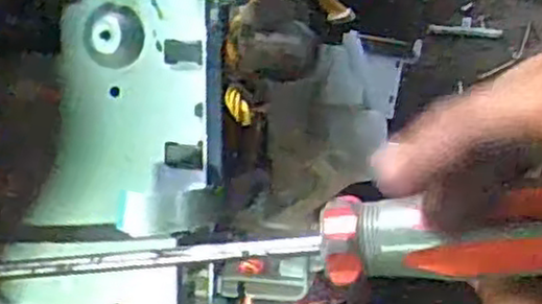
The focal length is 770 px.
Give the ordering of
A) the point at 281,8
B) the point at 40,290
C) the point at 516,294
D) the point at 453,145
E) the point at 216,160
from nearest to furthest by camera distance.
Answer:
the point at 453,145, the point at 516,294, the point at 216,160, the point at 40,290, the point at 281,8

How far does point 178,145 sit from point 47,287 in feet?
0.195

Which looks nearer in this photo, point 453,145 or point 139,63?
point 453,145

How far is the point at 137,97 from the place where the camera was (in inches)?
8.46

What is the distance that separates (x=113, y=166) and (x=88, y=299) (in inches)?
1.56

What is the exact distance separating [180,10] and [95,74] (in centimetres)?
3.0

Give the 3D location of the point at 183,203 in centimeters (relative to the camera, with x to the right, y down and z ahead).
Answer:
(-2.2, 1.3, 19.7)

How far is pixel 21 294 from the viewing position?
23.2 cm

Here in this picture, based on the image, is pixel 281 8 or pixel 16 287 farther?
pixel 281 8

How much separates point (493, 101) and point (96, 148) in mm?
119

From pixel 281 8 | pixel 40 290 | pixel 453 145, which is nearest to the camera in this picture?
pixel 453 145

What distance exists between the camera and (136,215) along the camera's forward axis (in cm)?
19.4

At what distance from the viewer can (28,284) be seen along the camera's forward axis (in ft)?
0.761

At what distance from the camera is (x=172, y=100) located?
0.212 m

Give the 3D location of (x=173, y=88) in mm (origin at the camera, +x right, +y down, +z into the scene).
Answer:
(-26, -17, 211)

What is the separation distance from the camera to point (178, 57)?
210 millimetres

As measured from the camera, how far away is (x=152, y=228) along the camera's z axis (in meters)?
0.194

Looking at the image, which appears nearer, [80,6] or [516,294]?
[516,294]

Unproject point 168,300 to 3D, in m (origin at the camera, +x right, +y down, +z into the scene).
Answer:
(-0.028, 0.041, 0.219)

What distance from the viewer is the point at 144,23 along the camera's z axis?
8.31 inches

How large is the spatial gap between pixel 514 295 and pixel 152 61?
0.112 m

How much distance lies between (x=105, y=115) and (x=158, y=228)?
42 mm

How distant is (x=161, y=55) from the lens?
0.211 metres
